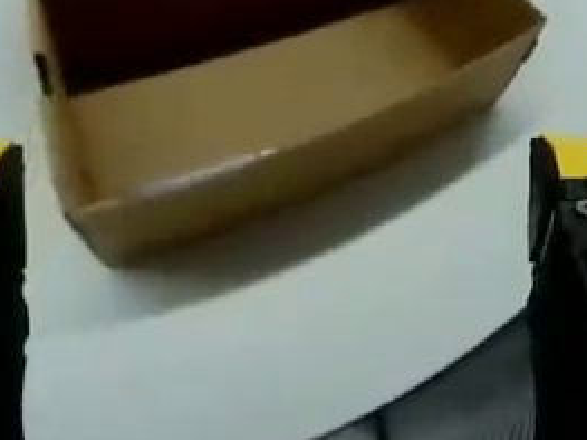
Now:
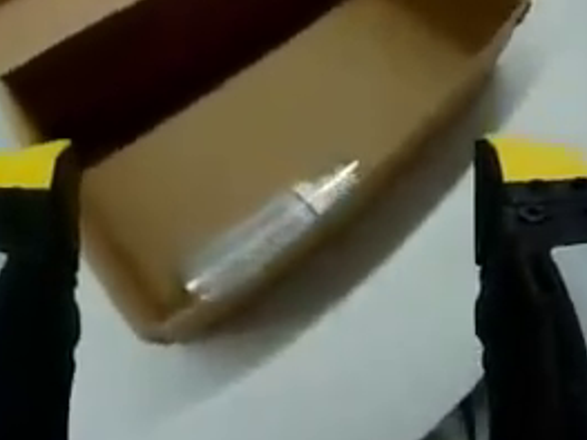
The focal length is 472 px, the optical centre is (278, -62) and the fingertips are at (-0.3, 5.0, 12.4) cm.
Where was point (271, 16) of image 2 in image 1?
[293, 6]
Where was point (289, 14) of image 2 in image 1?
[312, 9]
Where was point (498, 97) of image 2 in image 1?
[492, 133]
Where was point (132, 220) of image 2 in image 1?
[108, 145]
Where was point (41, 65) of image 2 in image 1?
out of view
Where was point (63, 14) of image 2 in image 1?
out of view
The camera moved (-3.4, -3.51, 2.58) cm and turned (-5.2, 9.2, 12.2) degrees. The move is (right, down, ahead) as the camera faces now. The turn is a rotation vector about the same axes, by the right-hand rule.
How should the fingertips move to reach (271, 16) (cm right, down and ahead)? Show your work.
Same point in image 1: (293, 6)
Lens distortion: small
With the camera's turn undone = (293, 6) rotated by (5.2, -9.2, -12.2) degrees = (227, -33)
Disparity in y = -33 − 16 = -49 px
Pixels from centre = -33 − (-62) = 29 px
Depth = (focal length × move down − pixels from centre × move ahead) ÷ disparity = (472 × (-3.51) − 29 × 2.58) ÷ (-49) = (-1656.72 − 74.82) ÷ (-49) = -1731.54 ÷ (-49) = 35.3 cm
Right of the camera = (x − centre x) × depth ÷ focal length = (271 − 278) × 35.3 ÷ 472 = -0.5 cm
Down from the camera = (y − centre y) × depth ÷ focal length = (16 − (-62)) × 35.3 ÷ 472 = 5.8 cm
Offset = (right, down, depth) − fingertips = (-0.5, 5.8, 35.3) − (-0.3, 5.0, 12.4) = (-0.2, 0.8, 22.9) cm
Would closing now pinch that exact spot? no
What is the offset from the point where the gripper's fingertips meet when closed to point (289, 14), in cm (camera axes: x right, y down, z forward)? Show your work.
Same point in image 1: (312, 9)
Lens distortion: small
With the camera's turn undone = (312, 9) rotated by (5.2, -9.2, -12.2) degrees = (246, -35)
Disparity in y = -35 − 14 = -49 px
Pixels from centre = -35 − (-62) = 27 px
Depth = (focal length × move down − pixels from centre × move ahead) ÷ disparity = (472 × (-3.51) − 27 × 2.58) ÷ (-49) = (-1656.72 − 69.66) ÷ (-49) = -1726.38 ÷ (-49) = 35.2 cm
Right of the camera = (x − centre x) × depth ÷ focal length = (289 − 278) × 35.2 ÷ 472 = 0.8 cm
Down from the camera = (y − centre y) × depth ÷ focal length = (14 − (-62)) × 35.2 ÷ 472 = 5.7 cm
Offset = (right, down, depth) − fingertips = (0.8, 5.7, 35.2) − (-0.3, 5.0, 12.4) = (1.1, 0.7, 22.8) cm
Would closing now pinch that exact spot? no
